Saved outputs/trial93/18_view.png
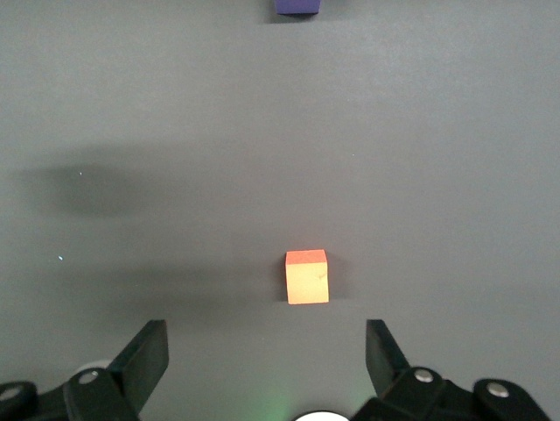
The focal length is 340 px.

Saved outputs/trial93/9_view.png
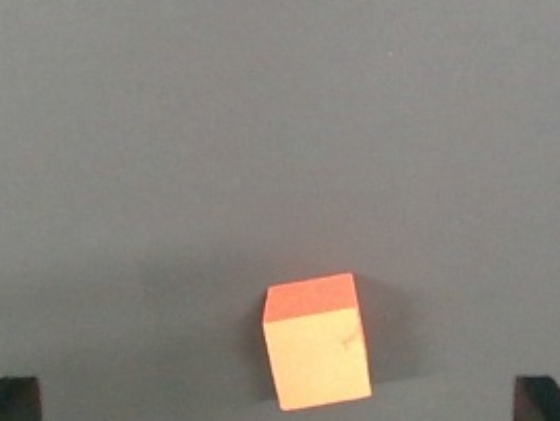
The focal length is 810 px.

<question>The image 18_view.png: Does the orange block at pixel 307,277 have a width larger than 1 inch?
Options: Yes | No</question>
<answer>Yes</answer>
